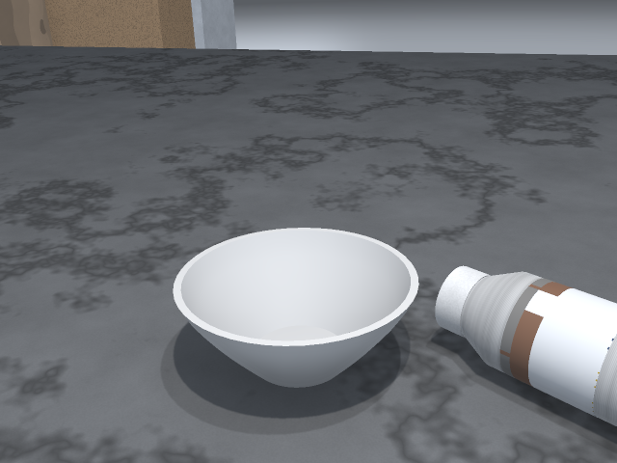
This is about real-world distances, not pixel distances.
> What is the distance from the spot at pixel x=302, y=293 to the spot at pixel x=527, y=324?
109 millimetres
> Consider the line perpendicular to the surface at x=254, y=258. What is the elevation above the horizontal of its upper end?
32°
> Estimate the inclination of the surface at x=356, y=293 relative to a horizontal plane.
53°
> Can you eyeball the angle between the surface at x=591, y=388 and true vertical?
1°
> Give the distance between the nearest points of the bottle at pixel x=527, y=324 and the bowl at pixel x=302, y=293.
15 millimetres
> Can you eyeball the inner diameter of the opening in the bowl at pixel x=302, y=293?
97 millimetres
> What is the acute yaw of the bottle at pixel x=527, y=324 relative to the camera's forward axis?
43°
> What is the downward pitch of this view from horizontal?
24°
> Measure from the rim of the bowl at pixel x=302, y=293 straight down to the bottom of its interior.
38 millimetres
